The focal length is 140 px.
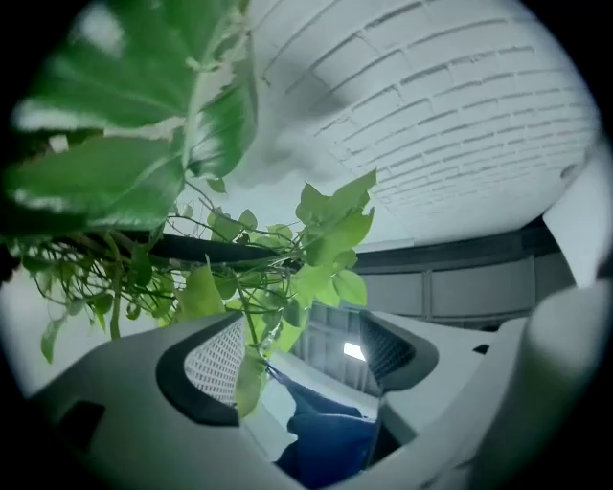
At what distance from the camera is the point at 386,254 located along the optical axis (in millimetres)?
2141

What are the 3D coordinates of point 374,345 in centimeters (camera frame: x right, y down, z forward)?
(4.2, 6.3, 7.2)

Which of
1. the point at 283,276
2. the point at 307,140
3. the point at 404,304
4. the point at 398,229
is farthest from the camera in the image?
the point at 404,304

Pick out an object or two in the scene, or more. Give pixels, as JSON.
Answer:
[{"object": "pale green leaf", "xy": [251, 373]}]

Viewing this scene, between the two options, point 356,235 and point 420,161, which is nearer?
point 356,235

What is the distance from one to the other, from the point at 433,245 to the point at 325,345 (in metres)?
2.727

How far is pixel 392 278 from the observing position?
1737 millimetres

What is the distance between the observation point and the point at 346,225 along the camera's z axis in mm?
277

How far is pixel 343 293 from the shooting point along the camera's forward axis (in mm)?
555

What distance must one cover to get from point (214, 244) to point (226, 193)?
41.2 cm

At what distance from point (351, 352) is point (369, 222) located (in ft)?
8.327

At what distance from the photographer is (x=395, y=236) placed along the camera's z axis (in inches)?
52.20

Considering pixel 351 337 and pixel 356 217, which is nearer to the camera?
pixel 356 217

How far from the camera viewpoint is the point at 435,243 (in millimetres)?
1558

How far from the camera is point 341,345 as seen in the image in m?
2.403

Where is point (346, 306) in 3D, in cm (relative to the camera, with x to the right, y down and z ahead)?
(66.9, 104.3, 221.3)

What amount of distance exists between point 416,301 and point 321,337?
2.132 m

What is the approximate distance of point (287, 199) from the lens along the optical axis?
0.705 metres
